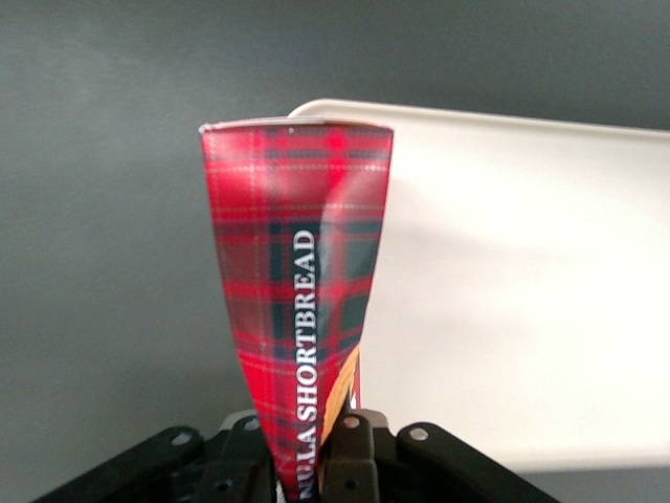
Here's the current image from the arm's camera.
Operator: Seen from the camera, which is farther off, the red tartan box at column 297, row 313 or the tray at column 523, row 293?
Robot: The tray
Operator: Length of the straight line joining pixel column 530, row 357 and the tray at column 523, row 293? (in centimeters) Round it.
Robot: 5 cm
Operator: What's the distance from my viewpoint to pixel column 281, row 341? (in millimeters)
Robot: 90 mm
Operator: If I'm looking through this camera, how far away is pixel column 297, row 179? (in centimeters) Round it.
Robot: 8 cm
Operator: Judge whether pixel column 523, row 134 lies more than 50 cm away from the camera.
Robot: No
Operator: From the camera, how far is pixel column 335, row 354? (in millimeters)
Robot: 95 mm
